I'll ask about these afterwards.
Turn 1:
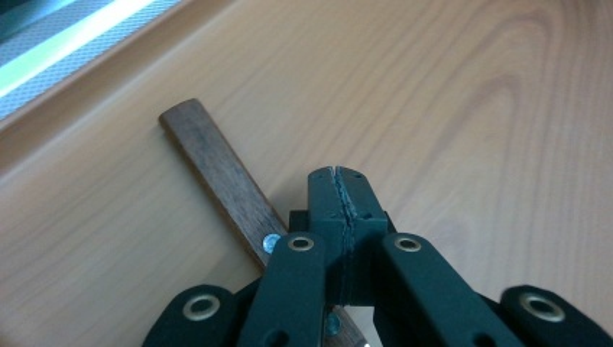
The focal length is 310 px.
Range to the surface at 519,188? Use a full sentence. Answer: From where the picture was taken, the surface at 519,188 is about 13.7 cm away.
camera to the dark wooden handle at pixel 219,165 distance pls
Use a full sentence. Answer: The dark wooden handle at pixel 219,165 appears at a camera distance of 10.8 cm.
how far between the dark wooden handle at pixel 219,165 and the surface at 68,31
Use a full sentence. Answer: Between the dark wooden handle at pixel 219,165 and the surface at 68,31, the distance is 9.6 cm.
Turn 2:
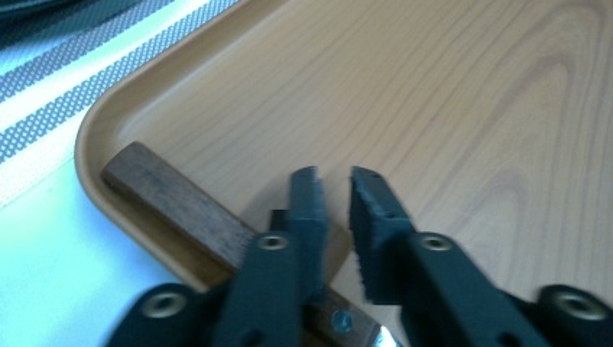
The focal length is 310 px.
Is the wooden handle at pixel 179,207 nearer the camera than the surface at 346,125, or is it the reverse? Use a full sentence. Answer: When the wooden handle at pixel 179,207 and the surface at 346,125 are compared by distance to the camera, the closer is the wooden handle at pixel 179,207.
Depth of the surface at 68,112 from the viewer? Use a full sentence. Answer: From the look of it, the surface at 68,112 is 12.0 cm from the camera.
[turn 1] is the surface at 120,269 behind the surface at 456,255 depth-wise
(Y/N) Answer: N
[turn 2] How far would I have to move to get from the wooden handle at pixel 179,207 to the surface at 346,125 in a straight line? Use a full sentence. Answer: The distance from the wooden handle at pixel 179,207 to the surface at 346,125 is 7.4 cm.
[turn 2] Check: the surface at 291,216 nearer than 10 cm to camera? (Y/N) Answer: Y
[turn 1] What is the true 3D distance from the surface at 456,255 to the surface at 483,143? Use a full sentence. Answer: The direct distance between the surface at 456,255 and the surface at 483,143 works out to 5.8 cm.
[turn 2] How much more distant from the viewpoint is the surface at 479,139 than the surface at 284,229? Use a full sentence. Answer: Compared with the surface at 284,229, the surface at 479,139 is farther from the lens by 6.5 cm.
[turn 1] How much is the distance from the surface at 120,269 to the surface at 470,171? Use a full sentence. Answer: The distance from the surface at 120,269 to the surface at 470,171 is 13.8 cm.
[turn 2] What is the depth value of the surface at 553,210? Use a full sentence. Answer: The scene depth at the surface at 553,210 is 13.1 cm.
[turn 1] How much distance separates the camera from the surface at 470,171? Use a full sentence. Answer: The distance between the lens and the surface at 470,171 is 13.6 cm.
